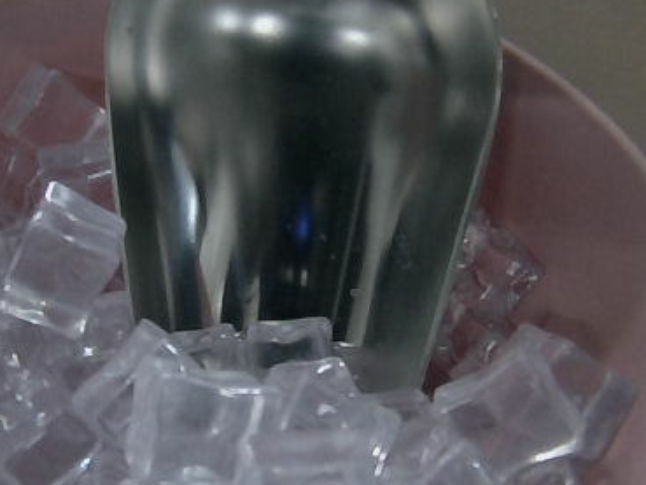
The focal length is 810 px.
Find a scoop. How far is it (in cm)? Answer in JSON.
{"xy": [252, 53], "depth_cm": 16.8}
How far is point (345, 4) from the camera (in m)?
0.166
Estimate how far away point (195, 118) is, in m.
0.176
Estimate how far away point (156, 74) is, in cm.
17.6
